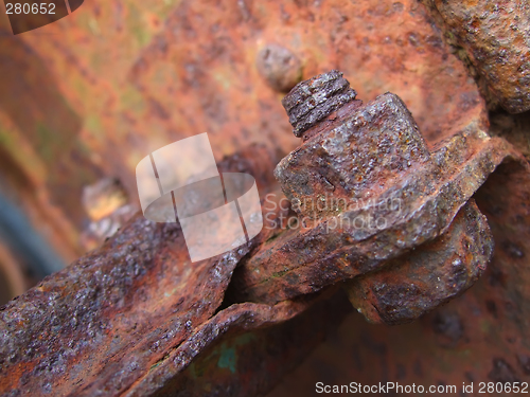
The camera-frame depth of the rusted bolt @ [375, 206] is 3.4 inches.
